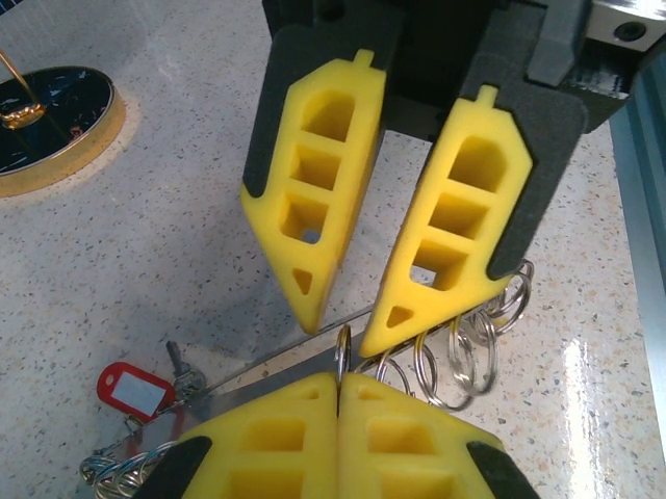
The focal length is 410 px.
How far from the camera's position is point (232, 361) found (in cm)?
22.2

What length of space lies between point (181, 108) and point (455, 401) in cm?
32.8

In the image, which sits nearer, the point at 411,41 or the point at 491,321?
the point at 411,41

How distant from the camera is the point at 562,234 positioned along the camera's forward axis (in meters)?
0.25

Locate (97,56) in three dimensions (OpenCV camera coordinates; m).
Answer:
(-0.258, -0.210, 0.438)

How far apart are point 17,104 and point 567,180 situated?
45.2 cm

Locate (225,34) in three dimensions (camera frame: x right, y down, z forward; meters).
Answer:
(-0.117, -0.233, 0.437)

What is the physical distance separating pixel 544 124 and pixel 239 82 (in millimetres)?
353

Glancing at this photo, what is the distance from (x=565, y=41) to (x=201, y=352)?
21.5 cm

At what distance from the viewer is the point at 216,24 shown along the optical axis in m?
0.45

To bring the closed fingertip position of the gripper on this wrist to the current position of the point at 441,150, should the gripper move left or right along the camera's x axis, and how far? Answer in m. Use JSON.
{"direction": "right", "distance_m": 0.021}

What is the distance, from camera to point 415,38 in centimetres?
9.9

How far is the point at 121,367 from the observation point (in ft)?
0.73

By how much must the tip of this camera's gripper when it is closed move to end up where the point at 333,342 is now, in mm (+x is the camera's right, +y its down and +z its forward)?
(-1, 17, 130)

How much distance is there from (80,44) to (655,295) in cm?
58.4

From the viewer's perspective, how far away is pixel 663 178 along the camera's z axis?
27.4 centimetres

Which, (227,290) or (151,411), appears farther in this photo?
(227,290)

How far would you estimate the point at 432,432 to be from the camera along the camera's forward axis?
0.07 metres

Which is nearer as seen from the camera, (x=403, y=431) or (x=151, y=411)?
(x=403, y=431)

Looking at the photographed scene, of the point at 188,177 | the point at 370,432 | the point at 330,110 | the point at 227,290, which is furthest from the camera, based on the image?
the point at 188,177

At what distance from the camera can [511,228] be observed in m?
0.08

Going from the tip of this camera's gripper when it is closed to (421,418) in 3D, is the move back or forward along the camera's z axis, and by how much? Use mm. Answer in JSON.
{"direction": "back", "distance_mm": 22}

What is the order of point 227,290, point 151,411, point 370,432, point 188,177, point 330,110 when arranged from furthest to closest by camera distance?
point 188,177
point 227,290
point 151,411
point 330,110
point 370,432

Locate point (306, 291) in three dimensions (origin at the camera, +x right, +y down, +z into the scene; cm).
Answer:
(-0.6, 1.0, 9.7)

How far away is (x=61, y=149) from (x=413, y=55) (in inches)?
12.41

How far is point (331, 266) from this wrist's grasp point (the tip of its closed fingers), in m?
0.03

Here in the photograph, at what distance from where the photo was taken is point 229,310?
0.789 ft
